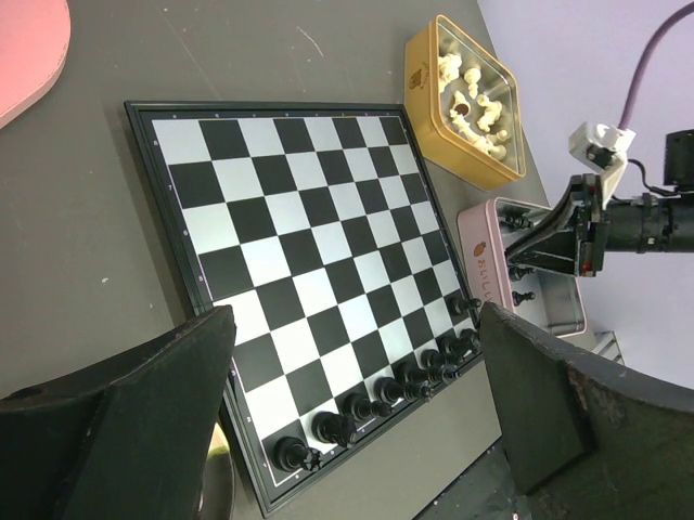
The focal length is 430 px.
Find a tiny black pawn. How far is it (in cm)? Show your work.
Pixel: (333, 428)
Endpoints: (332, 443), (335, 414)
Size in the image = √((335 - 332)² + (443 - 414)²) = 29 px
Physical size ≈ 2.1 cm
Distance from the camera = focal length × physical size / size in the image = 430 × 2.1 / 29 = 31.1 cm
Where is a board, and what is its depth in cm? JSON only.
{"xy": [299, 208], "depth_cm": 37.7}
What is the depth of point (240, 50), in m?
0.403
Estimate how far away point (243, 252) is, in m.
0.334
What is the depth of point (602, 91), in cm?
70.7
